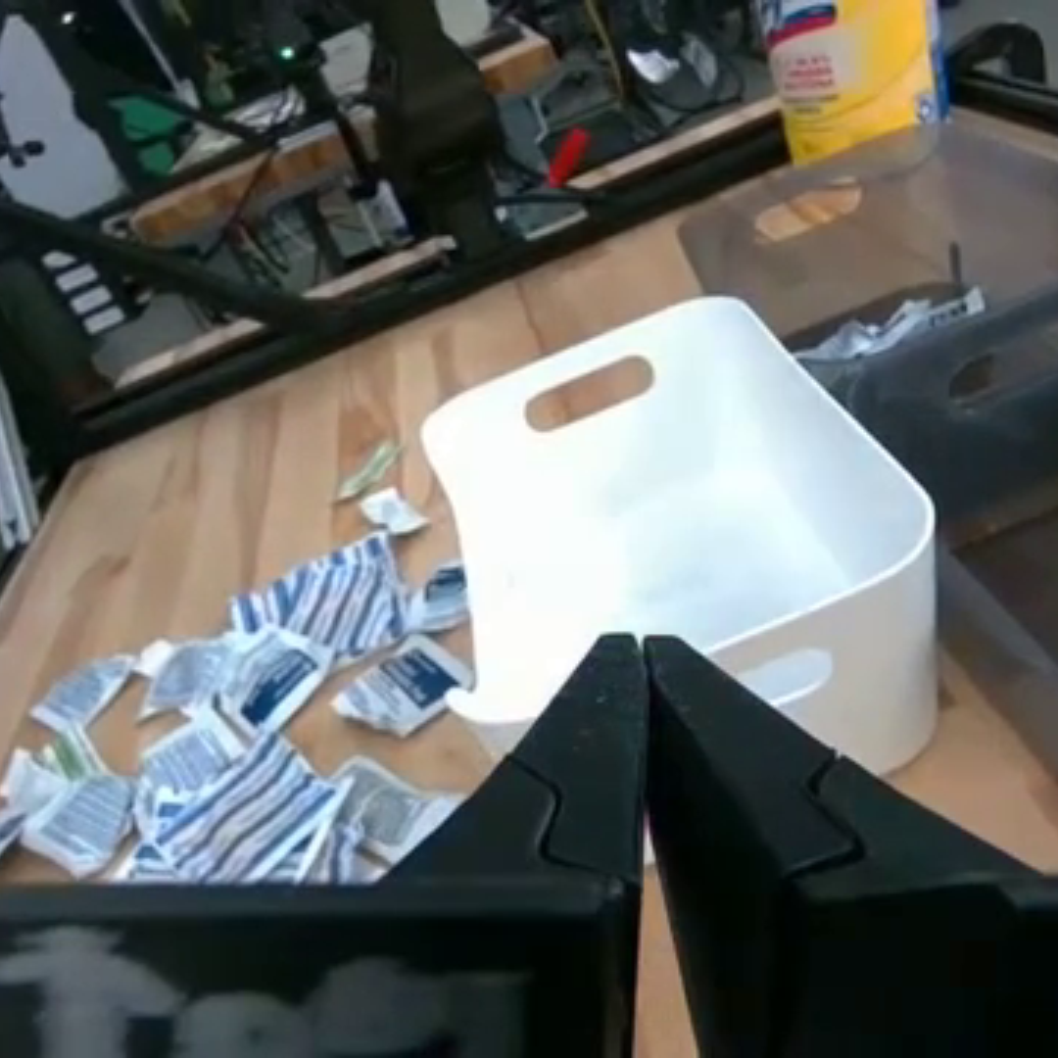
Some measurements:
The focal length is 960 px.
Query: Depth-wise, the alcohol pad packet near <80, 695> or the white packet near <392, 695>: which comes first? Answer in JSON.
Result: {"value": "white packet"}
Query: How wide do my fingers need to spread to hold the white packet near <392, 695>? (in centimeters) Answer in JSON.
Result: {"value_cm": 4.3}
